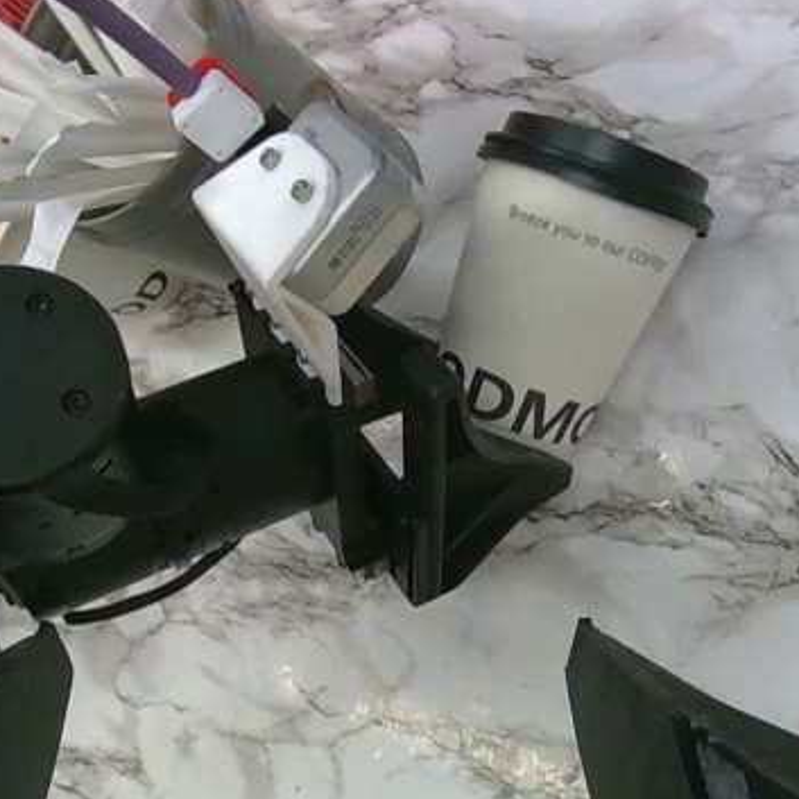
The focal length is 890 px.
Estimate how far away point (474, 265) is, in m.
0.33
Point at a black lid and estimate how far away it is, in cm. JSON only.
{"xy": [585, 157], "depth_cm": 29.2}
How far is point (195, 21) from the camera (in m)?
0.28
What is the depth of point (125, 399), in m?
0.20
